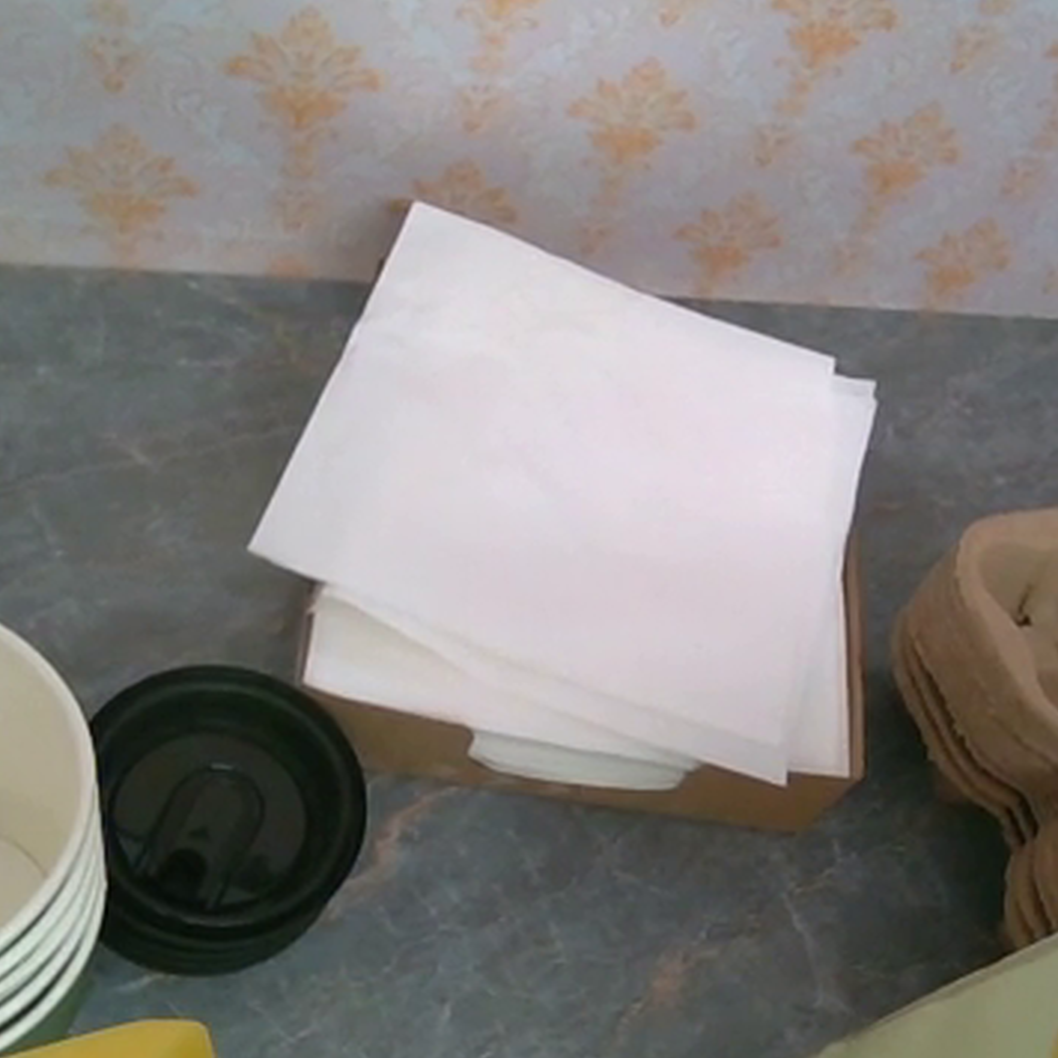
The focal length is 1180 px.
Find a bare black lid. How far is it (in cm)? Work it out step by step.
Position in the image: (225, 815)
Opposite edges: (226, 665), (235, 968)
Size in pixels = √((235 - 226)² + (968 - 665)²) = 303 px
Real size ≈ 9.4 cm
Depth = focal length × real size / size in pixels = 1180 × 9.4 / 303 = 36.6 cm
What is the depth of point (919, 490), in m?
0.596
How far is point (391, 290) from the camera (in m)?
0.470
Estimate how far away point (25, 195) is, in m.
0.485
